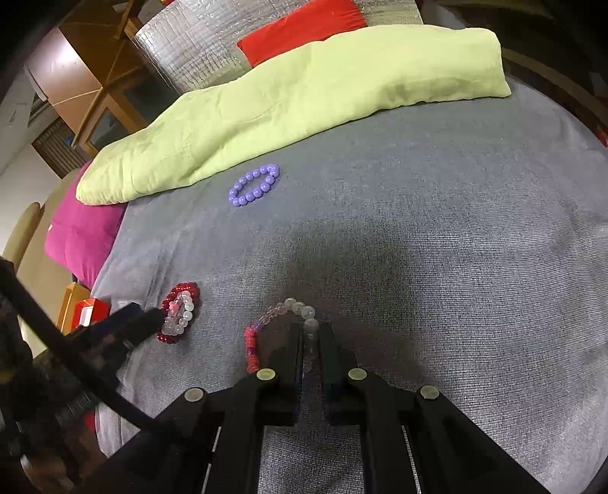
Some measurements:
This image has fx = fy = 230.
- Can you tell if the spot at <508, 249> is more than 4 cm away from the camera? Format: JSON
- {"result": true}
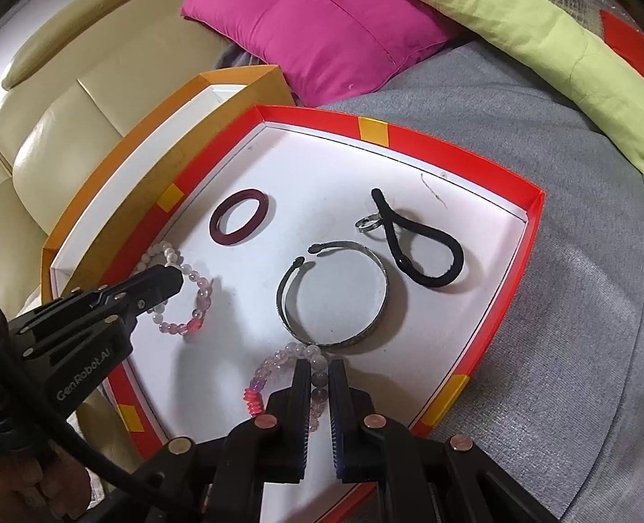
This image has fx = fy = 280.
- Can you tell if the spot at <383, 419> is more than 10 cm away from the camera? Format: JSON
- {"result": false}
